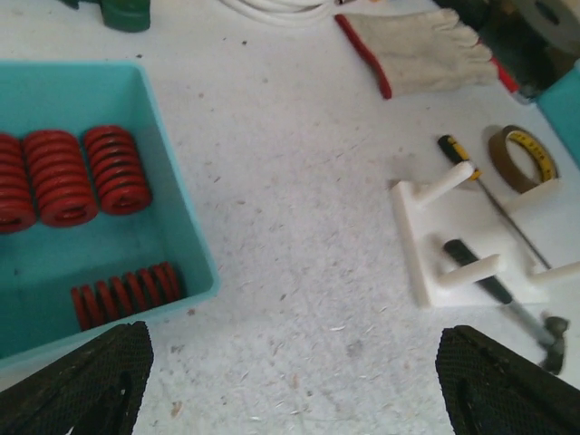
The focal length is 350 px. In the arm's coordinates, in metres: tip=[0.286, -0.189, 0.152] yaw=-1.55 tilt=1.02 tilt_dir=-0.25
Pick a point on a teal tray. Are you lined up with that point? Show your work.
Teal tray: pixel (181, 227)
Spot straight below the gripper: (205, 387)
Gap right in the picture ≈ -0.031 m
Gap up in the picture ≈ 0.076 m
Picture right, in the arm's axes = (cos(yaw), sin(yaw)) = (cos(-1.55), sin(-1.55)) = (0.021, -1.000)
Picture up, in the arm's axes = (-sin(yaw), cos(yaw)) = (1.000, 0.021)
Move = gap right × picture right + gap up × picture up = -0.031 × (0.021, -1.000) + 0.076 × (1.000, 0.021) = (0.075, 0.033) m
Target = tip + move = (0.286, -0.189) + (0.075, 0.033) = (0.361, -0.156) m
Length of the move = √(0.075² + 0.033²) = 0.082 m
Lined up (within 0.02 m)? 0.082 ≥ 0.02, so no
